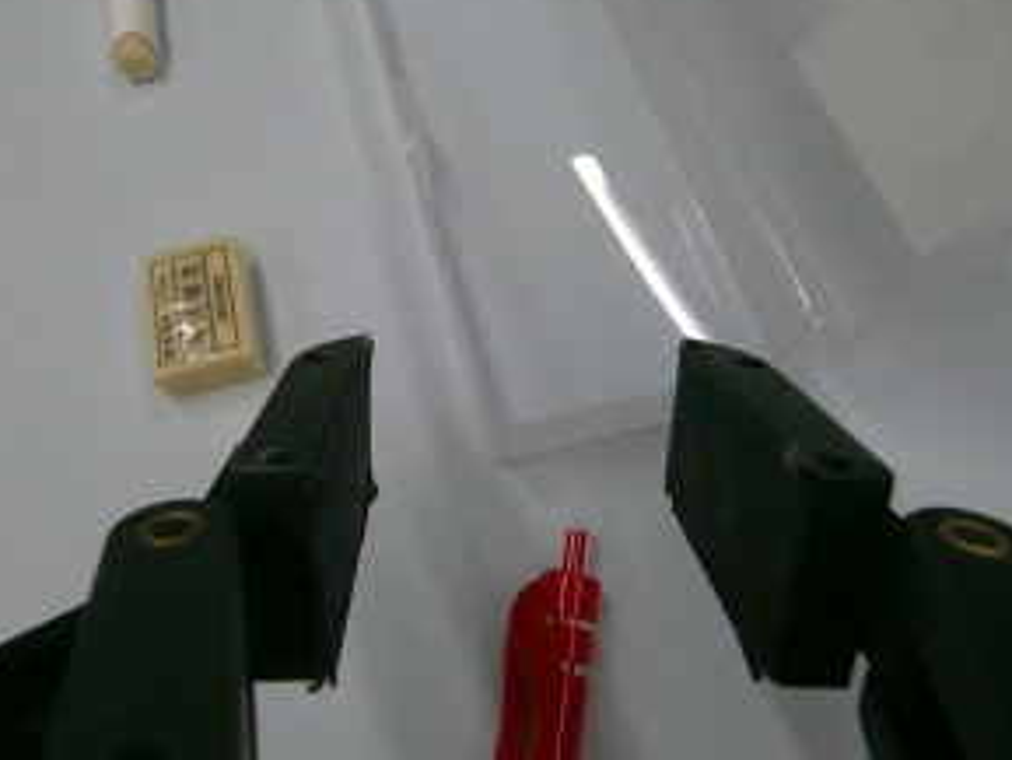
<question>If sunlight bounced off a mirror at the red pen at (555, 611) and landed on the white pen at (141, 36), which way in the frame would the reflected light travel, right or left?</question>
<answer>Left</answer>
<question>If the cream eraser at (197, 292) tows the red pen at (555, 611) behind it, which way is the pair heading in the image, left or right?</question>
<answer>Left</answer>
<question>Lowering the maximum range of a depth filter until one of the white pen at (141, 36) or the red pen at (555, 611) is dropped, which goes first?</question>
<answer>The white pen</answer>
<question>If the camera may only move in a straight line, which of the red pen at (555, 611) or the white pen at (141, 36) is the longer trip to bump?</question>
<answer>The white pen</answer>
